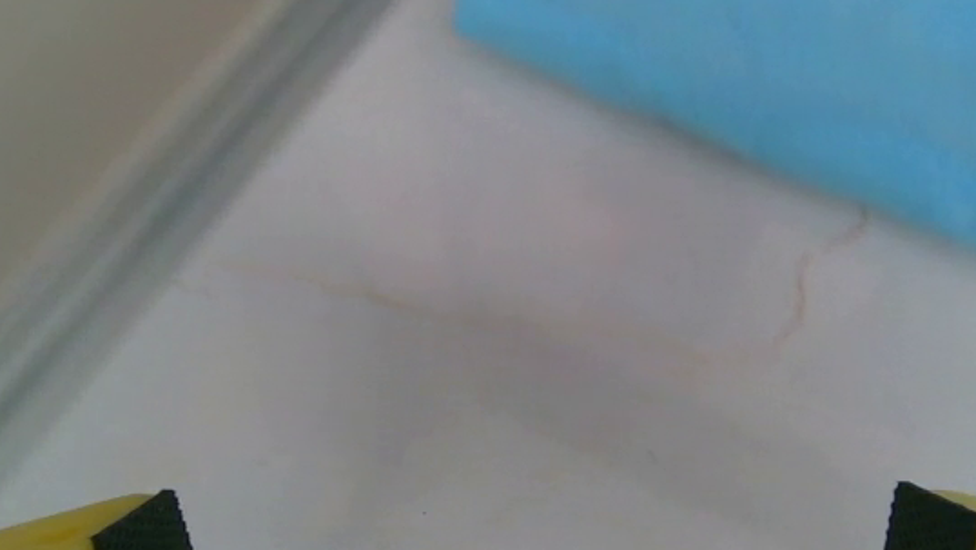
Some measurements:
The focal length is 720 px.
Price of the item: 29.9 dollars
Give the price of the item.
29.9 dollars
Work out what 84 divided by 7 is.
12
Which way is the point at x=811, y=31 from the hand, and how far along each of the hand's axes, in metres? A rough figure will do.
0.10 metres right, then 0.04 metres up, then 0.19 metres forward
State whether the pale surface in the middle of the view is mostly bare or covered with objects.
The pale surface is mostly bare.
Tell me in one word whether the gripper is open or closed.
Open
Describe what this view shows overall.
A close, blurry view looks onto a pale greyish-white surface with faint brownish lines running across it. Something bright blue covers the upper right, and a grey edge with a beige area beyond it crosses the upper left. Yellow and black gripper tips show at the two bottom corners.
